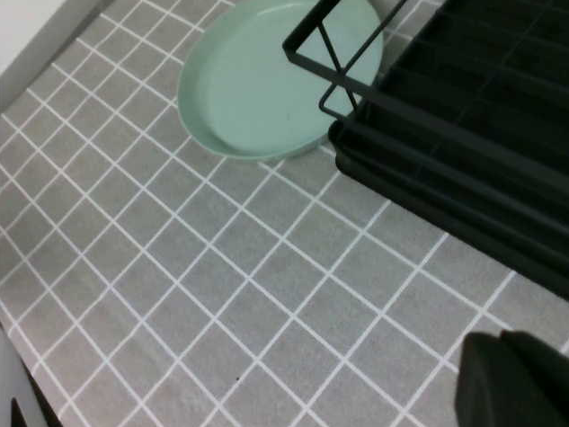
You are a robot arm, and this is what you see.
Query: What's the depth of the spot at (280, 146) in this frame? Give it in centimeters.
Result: 40.6 cm
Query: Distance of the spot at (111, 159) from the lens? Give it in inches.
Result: 18.2 in
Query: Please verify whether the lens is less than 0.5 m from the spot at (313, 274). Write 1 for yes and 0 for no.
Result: 1
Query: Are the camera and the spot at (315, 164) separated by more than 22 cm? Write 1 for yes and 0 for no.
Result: 1
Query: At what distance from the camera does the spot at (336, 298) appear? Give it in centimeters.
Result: 34.9 cm
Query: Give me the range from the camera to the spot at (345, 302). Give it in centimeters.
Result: 34.6 cm
